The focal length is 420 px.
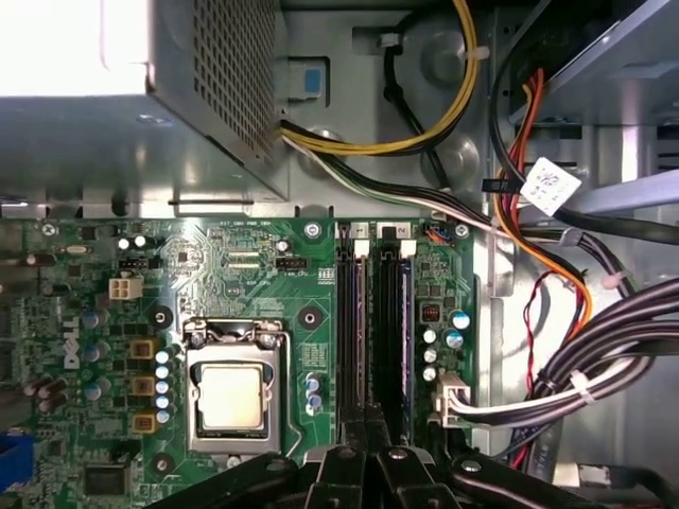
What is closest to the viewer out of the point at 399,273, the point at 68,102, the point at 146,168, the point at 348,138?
the point at 68,102

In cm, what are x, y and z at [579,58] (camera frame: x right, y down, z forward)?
(8.4, -6.9, 14.4)

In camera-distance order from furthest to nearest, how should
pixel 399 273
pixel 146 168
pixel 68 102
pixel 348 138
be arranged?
pixel 348 138 → pixel 399 273 → pixel 146 168 → pixel 68 102

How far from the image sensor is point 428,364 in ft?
0.65

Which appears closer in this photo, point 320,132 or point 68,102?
point 68,102

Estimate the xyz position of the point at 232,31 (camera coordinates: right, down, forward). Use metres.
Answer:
(-0.028, -0.062, 0.114)

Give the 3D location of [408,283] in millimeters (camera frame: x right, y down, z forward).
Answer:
(32, 11, 187)

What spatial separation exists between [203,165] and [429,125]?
130 millimetres

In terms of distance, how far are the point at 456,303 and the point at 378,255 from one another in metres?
0.04

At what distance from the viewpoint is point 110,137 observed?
92 millimetres

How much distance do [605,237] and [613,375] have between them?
0.11m

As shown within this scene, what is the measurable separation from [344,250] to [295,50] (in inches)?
4.25

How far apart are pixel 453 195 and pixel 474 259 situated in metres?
0.03

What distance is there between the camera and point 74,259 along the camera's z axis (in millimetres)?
210

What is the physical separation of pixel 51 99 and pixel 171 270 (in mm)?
149

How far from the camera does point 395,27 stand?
0.698 feet

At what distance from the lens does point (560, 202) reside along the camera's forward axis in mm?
127

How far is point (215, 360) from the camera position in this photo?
20.3cm

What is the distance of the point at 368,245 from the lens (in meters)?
0.20

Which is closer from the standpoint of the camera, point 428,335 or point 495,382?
point 428,335

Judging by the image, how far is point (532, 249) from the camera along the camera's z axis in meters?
0.18

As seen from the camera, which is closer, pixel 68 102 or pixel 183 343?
pixel 68 102

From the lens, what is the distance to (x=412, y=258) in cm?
18.8
